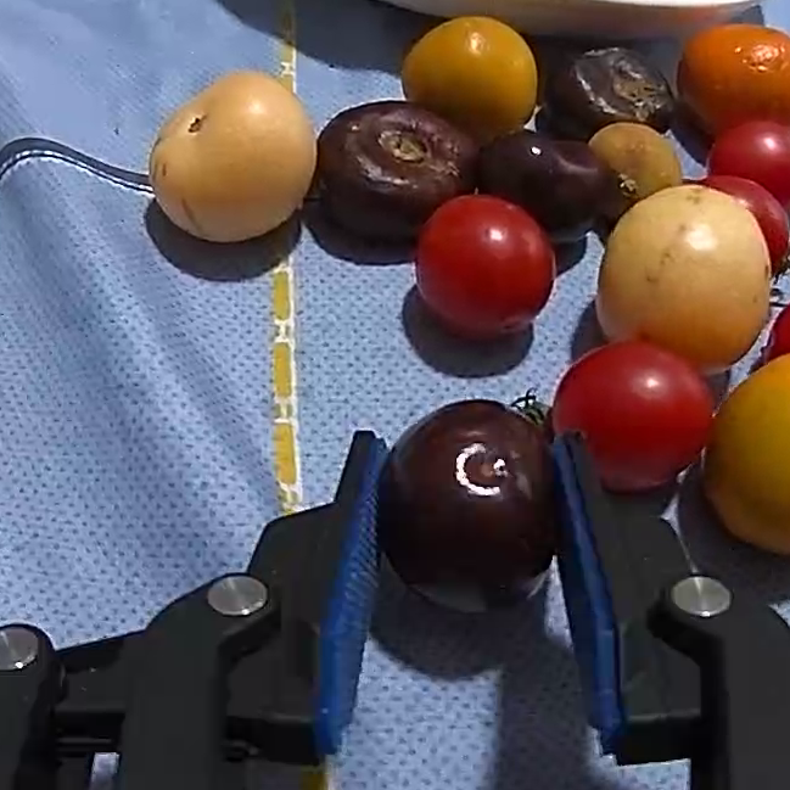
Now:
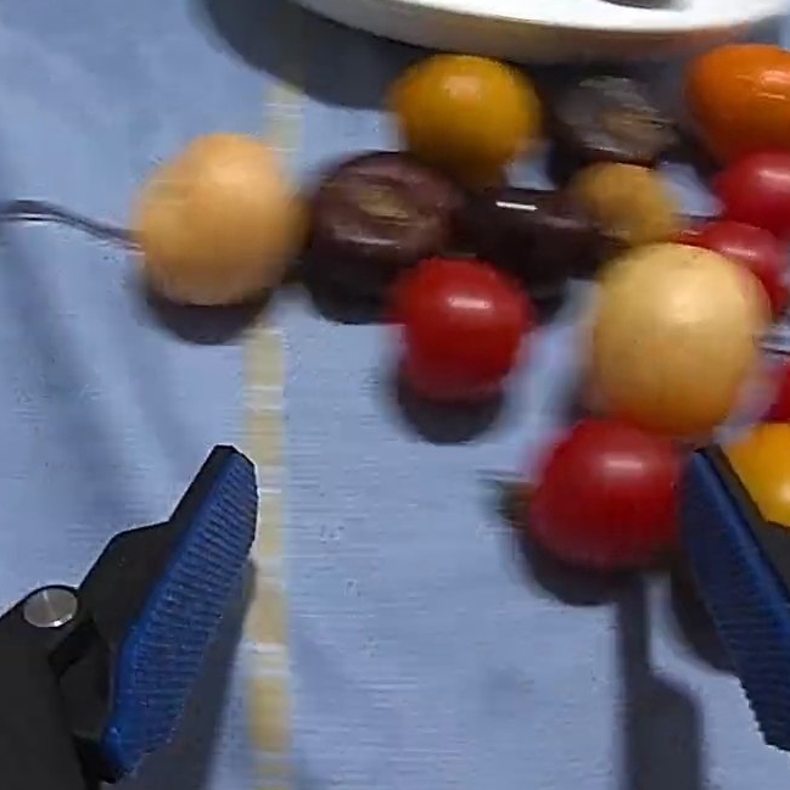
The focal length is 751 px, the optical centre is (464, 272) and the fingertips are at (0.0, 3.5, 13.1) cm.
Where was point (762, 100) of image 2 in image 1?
[754, 73]
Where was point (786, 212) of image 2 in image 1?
[780, 176]
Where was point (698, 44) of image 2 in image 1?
[690, 21]
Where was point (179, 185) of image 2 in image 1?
[199, 126]
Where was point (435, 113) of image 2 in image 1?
[452, 65]
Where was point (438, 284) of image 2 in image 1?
[466, 221]
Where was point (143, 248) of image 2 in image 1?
[154, 189]
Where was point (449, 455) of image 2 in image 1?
[474, 385]
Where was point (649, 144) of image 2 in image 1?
[646, 109]
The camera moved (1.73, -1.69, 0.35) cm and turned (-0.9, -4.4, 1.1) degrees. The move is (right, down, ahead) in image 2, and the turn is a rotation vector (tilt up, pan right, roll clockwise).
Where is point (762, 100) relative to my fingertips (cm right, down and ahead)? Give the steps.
Match in image 1: (754, 73)
Lens distortion: large, but it mostly cancels out here
Corrected for the turn = (754, 73) rotated by (0.9, 4.4, -1.1) degrees = (820, 47)
Shift in x = 820 − 762 = 58 px
Pixels from centre = 820 − 464 = 356 px
Depth = (focal length × move right − pixels from centre × move ahead) / shift = (751 × 1.73 − 356 × 0.35) / 58 = (1299.23 − 124.6) / 58 = 1174.63 / 58 = 20.3 cm
Right of the camera ≈ 8.7 cm
Down from the camera ≈ -5.0 cm
From the fingertips = (right, down, depth) − fingertips = (8.7, -5.0, 20.3) − (0.0, 3.5, 13.1) = (8.7, -8.5, 7.2) cm
If I closed now, would that point be between the fingertips? no
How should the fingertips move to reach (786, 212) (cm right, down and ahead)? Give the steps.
Match in image 1: (780, 176)
Lens distortion: large, but it mostly cancels out here
Corrected for the turn = (780, 176) rotated by (0.9, 4.4, -1.1) degrees = (849, 153)
Shift in x = 849 − 786 = 63 px
Pixels from centre = 849 − 464 = 385 px
Depth = (focal length × move right − pixels from centre × move ahead) / shift = (751 × 1.73 − 385 × 0.35) / 63 = (1299.23 − 134.75) / 63 = 1164.48 / 63 = 18.5 cm
Right of the camera ≈ 8.5 cm
Down from the camera ≈ -1.6 cm
From the fingertips = (right, down, depth) − fingertips = (8.5, -1.6, 18.5) − (0.0, 3.5, 13.1) = (8.5, -5.1, 5.4) cm
If I closed now, would that point be between the fingertips? no
